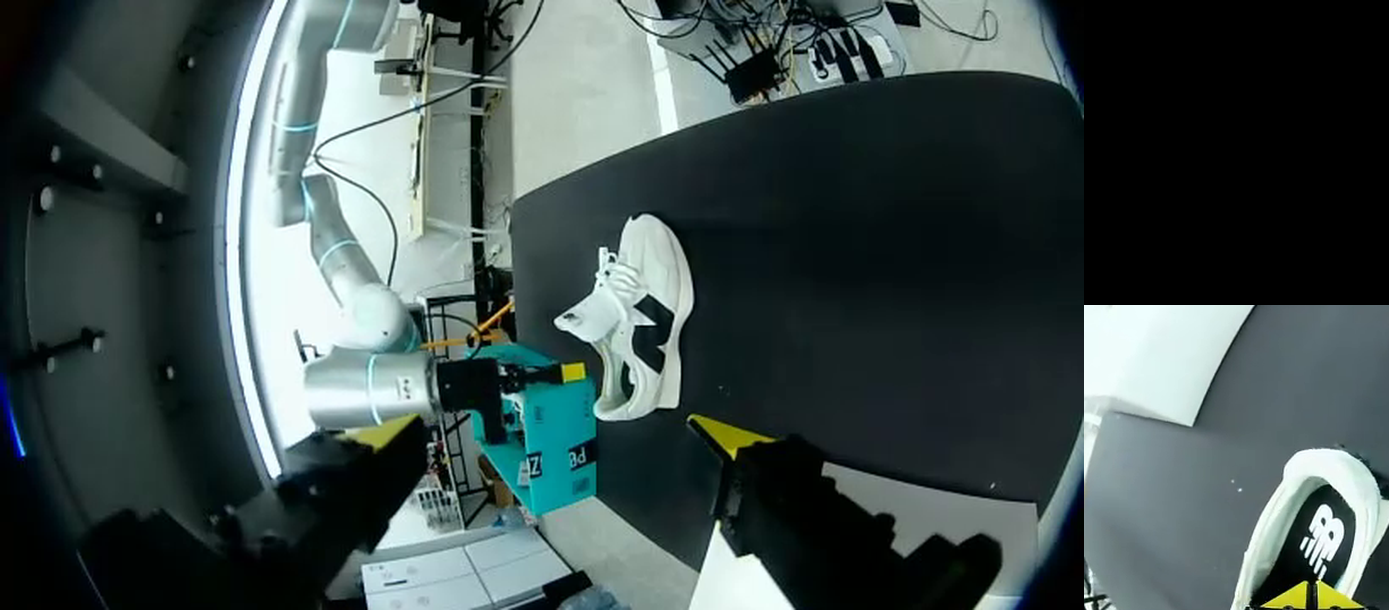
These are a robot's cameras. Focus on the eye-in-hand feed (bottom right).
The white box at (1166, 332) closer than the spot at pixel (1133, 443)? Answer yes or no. yes
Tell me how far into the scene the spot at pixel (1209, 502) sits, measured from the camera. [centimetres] 29.9
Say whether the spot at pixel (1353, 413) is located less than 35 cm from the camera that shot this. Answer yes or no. yes
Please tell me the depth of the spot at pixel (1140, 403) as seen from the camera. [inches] 10.5
